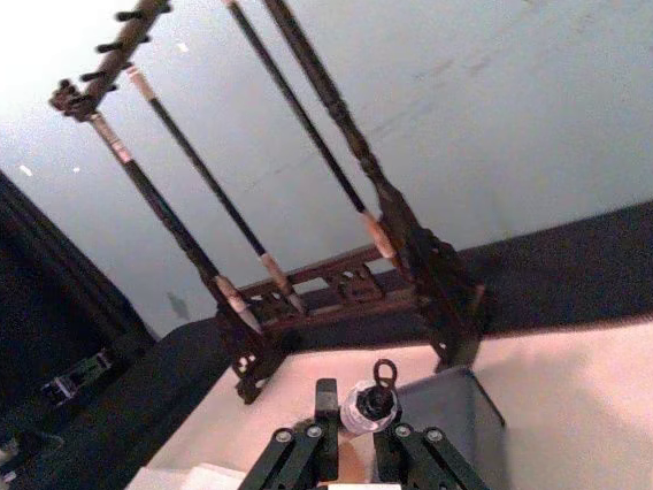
### how far behind pixel <228, 286>, depth-wise, is pixel <187, 67>? Roughly is fine.
10 cm

### Is the looped end cap at <373, 406> further back in the scene than pixel <443, 272>? (Y/N)
N

### How much distance separates the camera from pixel <17, 96>? Roughly is fine.
82 cm

### In terms of depth, which comes first from the camera: pixel <651, 189> or pixel <264, 30>?
pixel <651, 189>

### For this image, determine the depth of pixel <492, 329>. Roughly is fine.
36 cm

### What's the length of the vector from pixel <492, 329> to pixel <651, 189>? Roughly is fine.
18 cm

